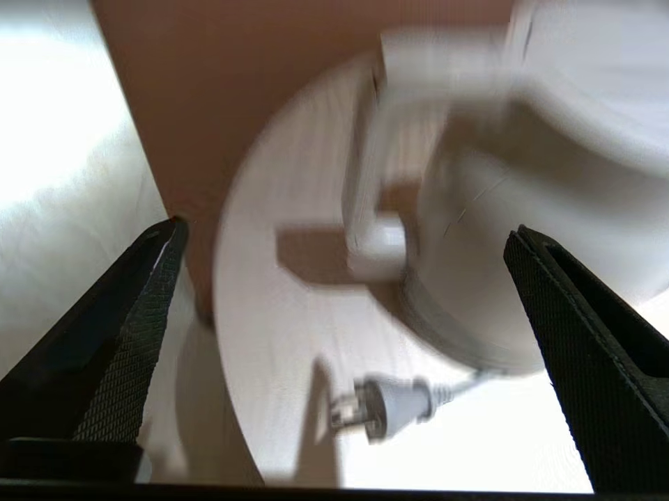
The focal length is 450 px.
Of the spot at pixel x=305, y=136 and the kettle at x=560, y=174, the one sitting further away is the spot at pixel x=305, y=136.
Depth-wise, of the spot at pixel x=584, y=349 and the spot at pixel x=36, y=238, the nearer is the spot at pixel x=584, y=349.
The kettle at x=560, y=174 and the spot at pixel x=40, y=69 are 69.4 inches apart.
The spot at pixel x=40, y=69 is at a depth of 57.1 inches.
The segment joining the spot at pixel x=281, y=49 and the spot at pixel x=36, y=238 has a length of 37.6 inches.
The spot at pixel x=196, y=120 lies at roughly 22.2 inches from the camera.
